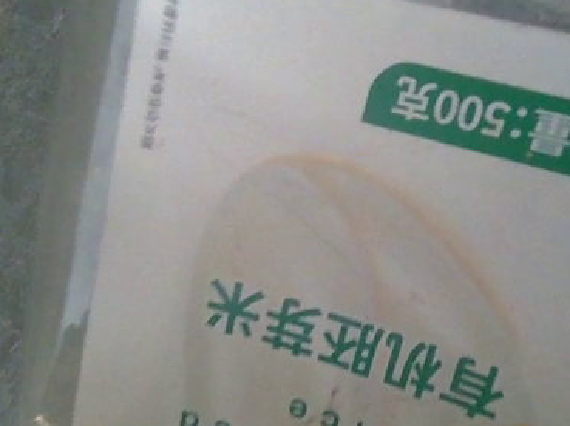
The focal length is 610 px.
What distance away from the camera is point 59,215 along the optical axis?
13.6 centimetres

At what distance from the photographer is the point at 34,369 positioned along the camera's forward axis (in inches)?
5.60

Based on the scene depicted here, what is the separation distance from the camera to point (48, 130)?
0.135 meters

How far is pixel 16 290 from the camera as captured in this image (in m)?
0.142

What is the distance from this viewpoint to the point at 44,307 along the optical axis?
140mm

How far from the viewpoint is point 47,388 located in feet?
0.464

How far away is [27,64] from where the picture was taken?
0.135m

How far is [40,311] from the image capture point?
140 mm

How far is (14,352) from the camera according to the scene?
14.4cm

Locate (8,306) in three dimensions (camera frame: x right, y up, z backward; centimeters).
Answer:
(-6.4, -2.2, -14.3)

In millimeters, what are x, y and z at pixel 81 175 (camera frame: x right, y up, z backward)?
(-43, 8, -133)
